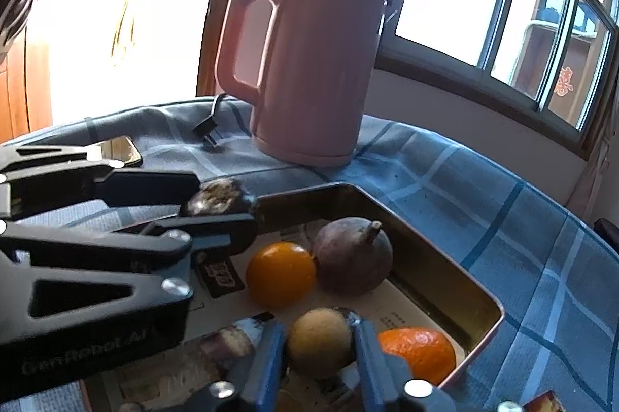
Question: If the gripper fingers can only open to 5 centimeters, is the small orange at (281,271) too wide to fit between them? Reply YES or NO.
Answer: NO

Question: Answer down or up: on screen, which way is the small orange at (281,271) from the pink kettle?
Answer: down

Question: To reach where the pink kettle sits, must the small orange at (281,271) move closer to the camera or farther from the camera?
Answer: farther

